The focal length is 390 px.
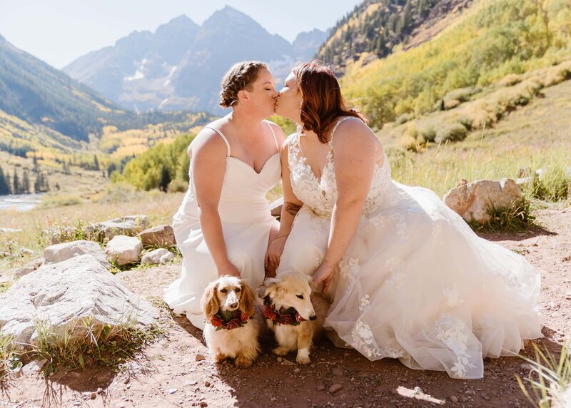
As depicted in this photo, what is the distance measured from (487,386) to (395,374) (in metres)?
0.57

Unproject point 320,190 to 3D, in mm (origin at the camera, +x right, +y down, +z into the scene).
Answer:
(295, -110, 3221)

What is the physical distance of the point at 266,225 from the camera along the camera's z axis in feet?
12.4

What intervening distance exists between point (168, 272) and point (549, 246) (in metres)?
4.91

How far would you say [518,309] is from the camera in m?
3.03

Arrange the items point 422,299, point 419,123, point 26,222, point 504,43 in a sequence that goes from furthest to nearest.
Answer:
point 504,43, point 419,123, point 26,222, point 422,299

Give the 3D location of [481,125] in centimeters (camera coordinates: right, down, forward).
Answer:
(1053, -424, 2073)

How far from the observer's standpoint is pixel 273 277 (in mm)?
3508

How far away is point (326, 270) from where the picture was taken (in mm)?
2941

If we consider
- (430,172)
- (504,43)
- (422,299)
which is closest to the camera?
(422,299)

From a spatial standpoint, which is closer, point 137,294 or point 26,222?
point 137,294

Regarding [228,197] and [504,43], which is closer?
[228,197]

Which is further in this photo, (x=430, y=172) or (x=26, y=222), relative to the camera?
(x=26, y=222)

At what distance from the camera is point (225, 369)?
9.71ft

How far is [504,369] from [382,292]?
3.15ft

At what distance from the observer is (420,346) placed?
108 inches

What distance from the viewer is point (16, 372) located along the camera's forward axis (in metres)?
2.85

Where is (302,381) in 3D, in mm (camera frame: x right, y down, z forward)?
(118, 1252, 2713)

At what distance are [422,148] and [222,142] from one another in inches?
661

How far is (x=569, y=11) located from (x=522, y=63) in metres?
4.30

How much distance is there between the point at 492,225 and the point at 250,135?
4.18 metres

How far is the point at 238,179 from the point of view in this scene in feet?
11.6

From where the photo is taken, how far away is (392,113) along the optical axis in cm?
3566
